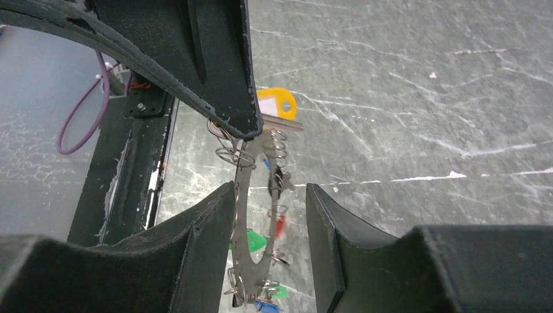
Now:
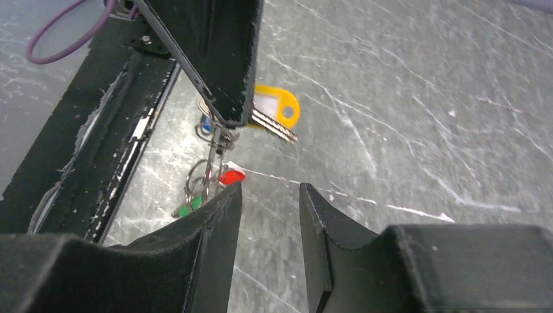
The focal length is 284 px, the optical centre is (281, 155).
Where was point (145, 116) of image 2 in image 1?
[154, 169]
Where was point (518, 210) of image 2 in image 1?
[532, 145]
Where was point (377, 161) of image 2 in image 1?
[370, 143]
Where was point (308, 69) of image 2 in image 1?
[283, 83]
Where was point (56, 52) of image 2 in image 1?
[76, 141]
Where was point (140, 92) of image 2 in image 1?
[146, 150]
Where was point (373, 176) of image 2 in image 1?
[370, 158]
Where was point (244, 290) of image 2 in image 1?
[275, 297]
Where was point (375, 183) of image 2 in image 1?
[375, 163]
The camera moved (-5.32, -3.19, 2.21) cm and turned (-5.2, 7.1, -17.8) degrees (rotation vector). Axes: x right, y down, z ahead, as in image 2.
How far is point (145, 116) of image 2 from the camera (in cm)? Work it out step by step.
Same point in image 1: (154, 169)
Lens distortion: small
With the camera's turn undone = (154, 169) rotated by (5.2, -7.1, 17.8) degrees = (115, 96)
Parallax in x = 115 − 145 = -30 px
Pixels from centre = 115 − 281 = -166 px
Depth = (focal length × move right − pixels from centre × move ahead) / parallax = (284 × (-5.32) − (-166) × 2.21) / (-30) = (-1510.88 − (-366.86)) / (-30) = -1144.02 / (-30) = 38.1 cm
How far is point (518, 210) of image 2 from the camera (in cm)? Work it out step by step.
Same point in image 1: (532, 145)
Lens distortion: small
With the camera's turn undone = (532, 145) rotated by (5.2, -7.1, 17.8) degrees = (471, 187)
Parallax in x = 471 − 518 = -47 px
Pixels from centre = 471 − 281 = 190 px
Depth = (focal length × move right − pixels from centre × move ahead) / parallax = (284 × (-5.32) − 190 × 2.21) / (-47) = (-1510.88 − 419.9) / (-47) = -1930.78 / (-47) = 41.1 cm
